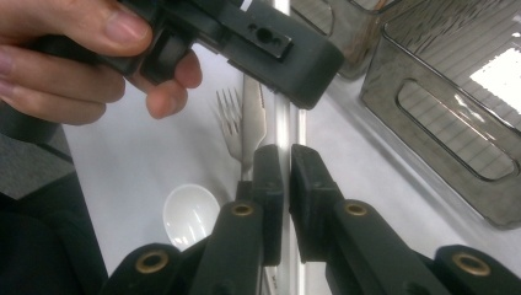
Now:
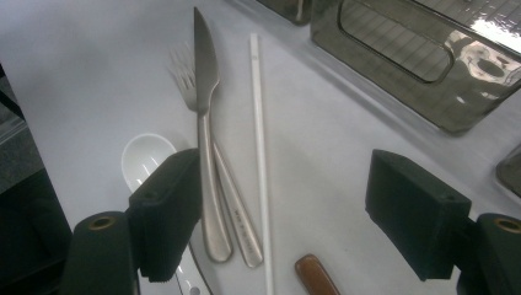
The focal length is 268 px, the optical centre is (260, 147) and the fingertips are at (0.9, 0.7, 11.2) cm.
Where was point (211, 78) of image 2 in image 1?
[259, 131]
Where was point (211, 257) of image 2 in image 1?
out of view
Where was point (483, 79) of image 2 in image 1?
out of view
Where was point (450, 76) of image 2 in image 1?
[509, 180]
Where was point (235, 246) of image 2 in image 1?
out of view
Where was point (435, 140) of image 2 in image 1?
[479, 230]
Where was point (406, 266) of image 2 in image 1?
out of view
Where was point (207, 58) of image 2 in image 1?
[255, 109]
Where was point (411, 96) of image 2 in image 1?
[457, 178]
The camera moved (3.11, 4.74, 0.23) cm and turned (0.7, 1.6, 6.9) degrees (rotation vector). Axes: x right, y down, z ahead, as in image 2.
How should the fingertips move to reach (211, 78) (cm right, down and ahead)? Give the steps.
Match in image 1: (259, 131)
Lens distortion: small
Without the rotation = (259, 131) rotated by (-0.7, -1.6, -6.9) degrees = (250, 135)
Shift in y = 135 - 78 = 57 px
Pixels from centre = 135 - 147 = -12 px
Depth = (focal length · move down - pixels from centre · move ahead) / shift = (268 · 4.74 - (-12) · 0.23) / 57 = (1270.32 - (-2.76)) / 57 = 1273.08 / 57 = 22.3 cm
Right of the camera = (x - centre x) · depth / focal length = (211 - 260) · 22.3 / 268 = -4.1 cm
Down from the camera = (y - centre y) · depth / focal length = (78 - 147) · 22.3 / 268 = -5.7 cm
From the fingertips = (right, down, depth) - fingertips = (-4.1, -5.7, 22.3) - (0.9, 0.7, 11.2) = (-5.0, -6.4, 11.1) cm
Would closing now pinch that exact spot? no
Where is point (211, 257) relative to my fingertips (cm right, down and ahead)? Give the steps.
Match in image 1: out of view, so can't triangulate
Depth ≈ 17.5 cm
Right of the camera = (x - centre x) · depth / focal length = (211 - 260) · 17.5 / 268 = -3.2 cm
Down from the camera = (y - centre y) · depth / focal length = (257 - 147) · 17.5 / 268 = 7.2 cm
From the fingertips = (right, down, depth) - fingertips = (-3.2, 7.2, 17.5) - (0.9, 0.7, 11.2) = (-4.1, 6.5, 6.3) cm
Would closing now pinch that exact spot? no
